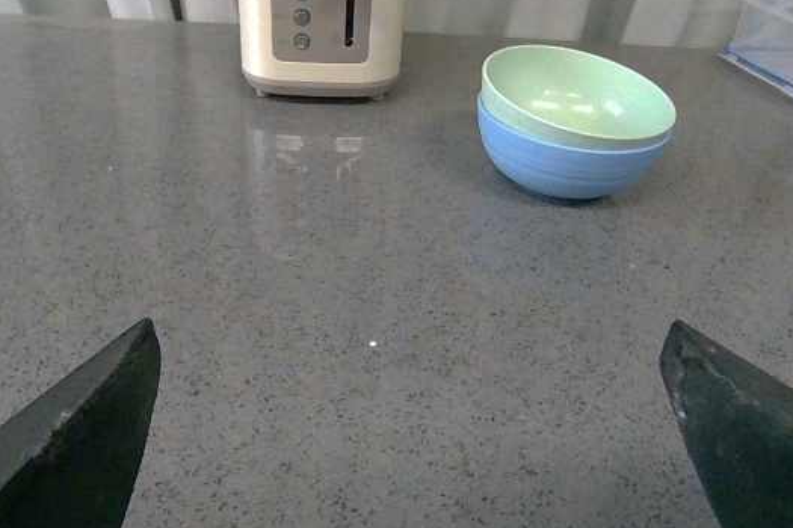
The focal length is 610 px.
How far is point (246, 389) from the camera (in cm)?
28.0
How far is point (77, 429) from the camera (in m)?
0.074
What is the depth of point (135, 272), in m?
0.350
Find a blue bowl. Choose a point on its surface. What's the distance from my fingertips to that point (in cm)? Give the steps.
Where the fingertips would meet: pixel (401, 342), depth ≈ 10.2 cm
Blue bowl: pixel (568, 172), depth ≈ 39.6 cm
Ahead = object depth - fingertip depth = 39.6 - 10.2 = 29.4 cm
Right of the fingertips ≈ 13.6 cm
Down from the fingertips ≈ -4.9 cm
Straight-line distance = sqrt(ahead^2 + right^2 + down^2) = sqrt(29.4^2 + 13.6^2 + (-4.9)^2) = 32.8 cm
